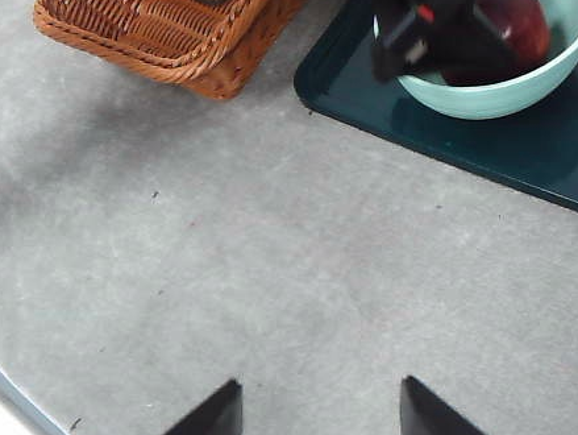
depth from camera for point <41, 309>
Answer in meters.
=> about 0.408 meters
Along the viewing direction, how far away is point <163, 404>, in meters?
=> about 0.341 meters
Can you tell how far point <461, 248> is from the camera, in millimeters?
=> about 324 millimeters
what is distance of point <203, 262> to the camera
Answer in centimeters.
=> about 38.0 centimeters
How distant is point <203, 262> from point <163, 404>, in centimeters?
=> about 8.9 centimeters
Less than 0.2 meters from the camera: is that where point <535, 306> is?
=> nope
